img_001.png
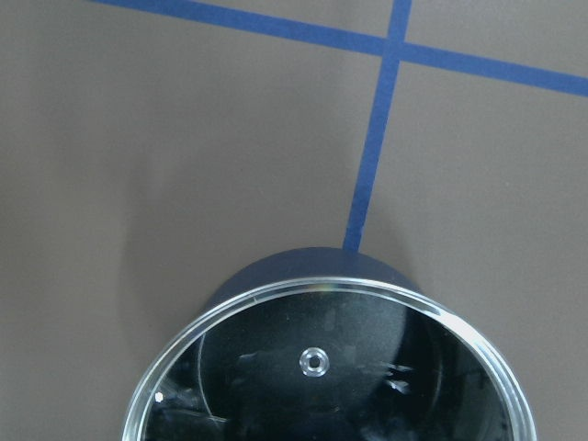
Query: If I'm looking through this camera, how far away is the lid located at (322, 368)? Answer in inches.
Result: 9.8 inches
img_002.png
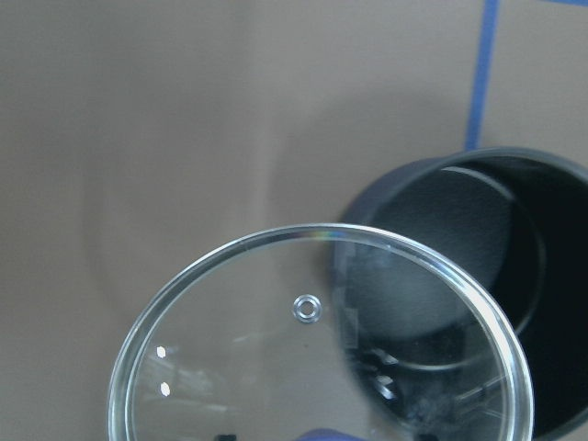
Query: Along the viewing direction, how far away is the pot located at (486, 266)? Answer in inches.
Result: 11.8 inches
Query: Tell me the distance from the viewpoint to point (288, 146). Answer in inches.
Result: 11.5 inches
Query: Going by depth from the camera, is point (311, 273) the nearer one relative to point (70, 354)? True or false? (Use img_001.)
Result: true
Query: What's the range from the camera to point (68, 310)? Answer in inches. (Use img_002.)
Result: 12.0 inches
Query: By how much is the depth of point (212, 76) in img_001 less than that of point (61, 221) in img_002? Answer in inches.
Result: 2.2 inches
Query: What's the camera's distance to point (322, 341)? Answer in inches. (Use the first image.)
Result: 9.7 inches
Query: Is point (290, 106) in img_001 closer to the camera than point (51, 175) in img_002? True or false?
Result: true
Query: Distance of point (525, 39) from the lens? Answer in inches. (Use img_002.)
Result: 11.2 inches
